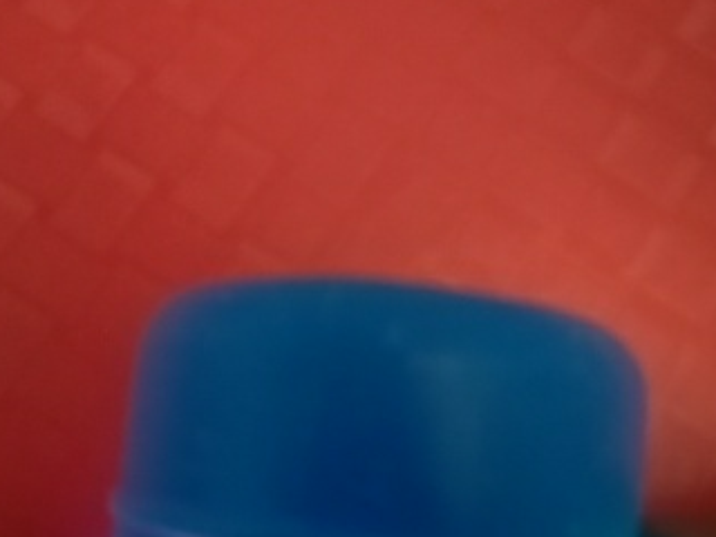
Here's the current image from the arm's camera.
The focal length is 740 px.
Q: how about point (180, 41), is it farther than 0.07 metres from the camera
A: yes
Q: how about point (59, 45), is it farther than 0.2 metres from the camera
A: no
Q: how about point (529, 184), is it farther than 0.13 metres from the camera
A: no
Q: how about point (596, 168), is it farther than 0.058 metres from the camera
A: yes
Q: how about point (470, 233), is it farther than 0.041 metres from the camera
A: yes
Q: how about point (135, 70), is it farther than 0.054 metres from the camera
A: yes
